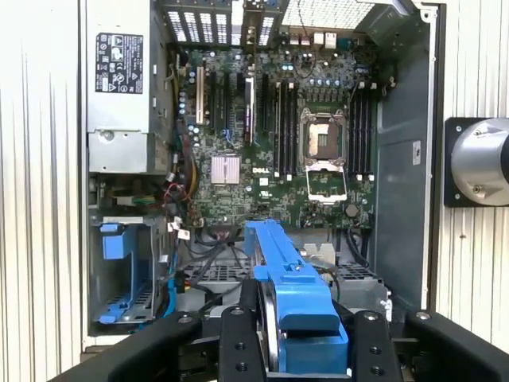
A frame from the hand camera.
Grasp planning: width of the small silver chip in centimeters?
4.4 cm
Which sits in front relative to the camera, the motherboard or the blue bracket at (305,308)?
the blue bracket
